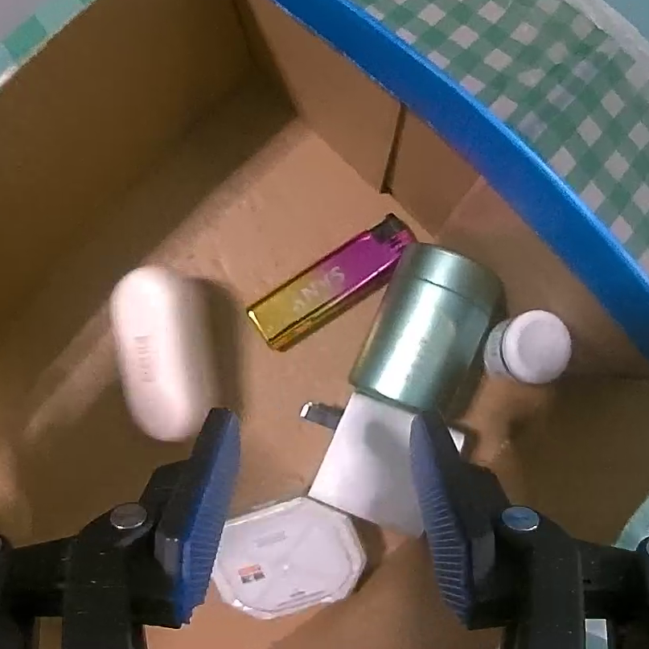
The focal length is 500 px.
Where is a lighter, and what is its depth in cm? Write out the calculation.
Location: (331, 282)
Edge pixels: (261, 333), (411, 230)
Span in pixels = √((411 - 261)² + (333 - 230)²) = 182 px
Real span ≈ 8.0 cm
Depth = focal length · real span / span in pixels = 500 · 8.0 / 182 = 22.0 cm
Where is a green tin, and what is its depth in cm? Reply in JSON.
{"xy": [425, 326], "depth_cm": 18.4}
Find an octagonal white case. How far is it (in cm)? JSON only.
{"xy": [289, 560], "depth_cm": 18.9}
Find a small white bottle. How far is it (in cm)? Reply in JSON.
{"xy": [529, 345], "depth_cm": 16.9}
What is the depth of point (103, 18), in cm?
13.9
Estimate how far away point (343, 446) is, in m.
0.189
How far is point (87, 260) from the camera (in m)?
0.232
